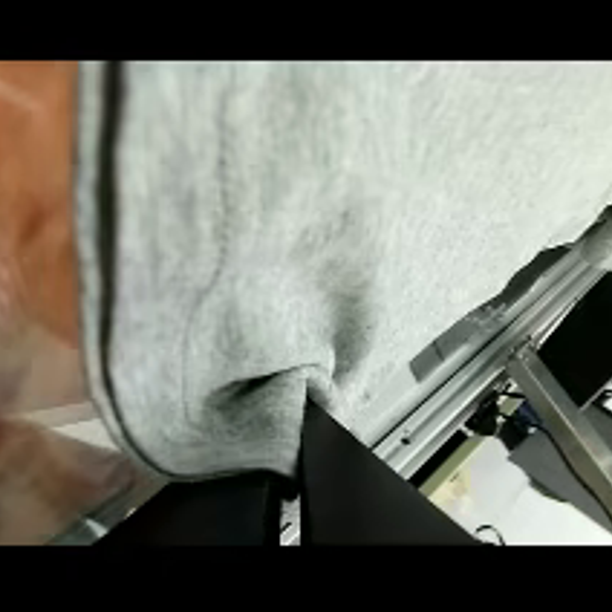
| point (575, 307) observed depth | 0.670 m |
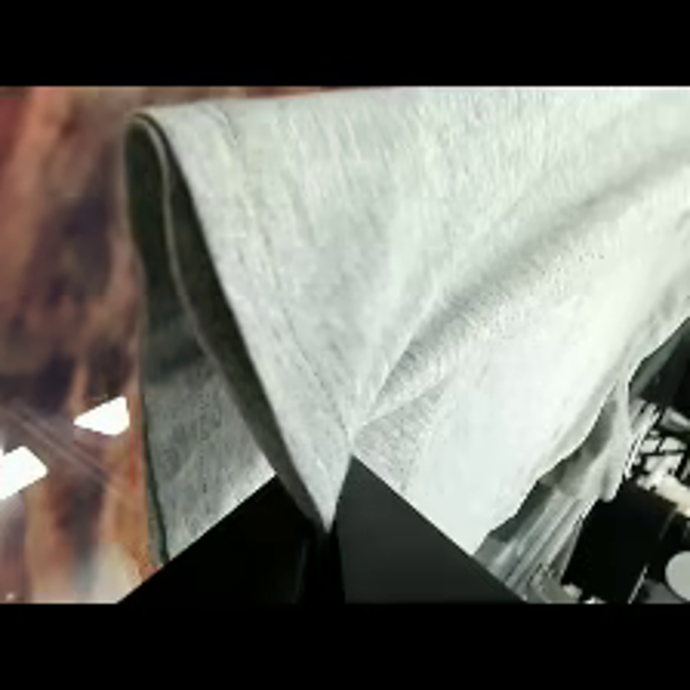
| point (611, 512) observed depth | 0.782 m |
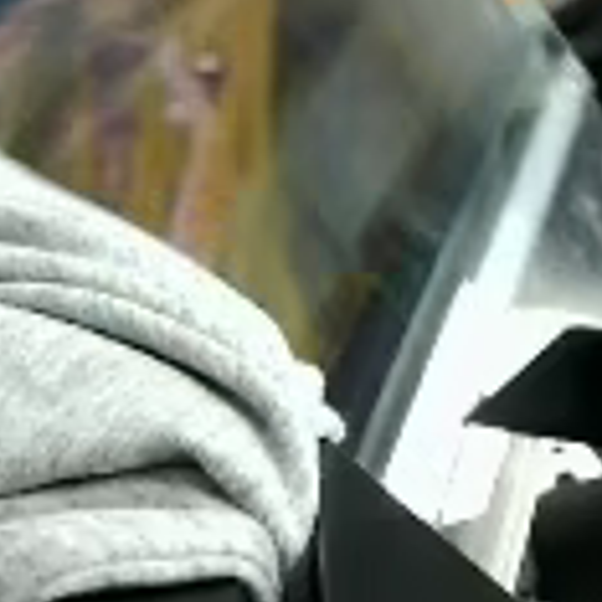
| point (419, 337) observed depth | 0.829 m |
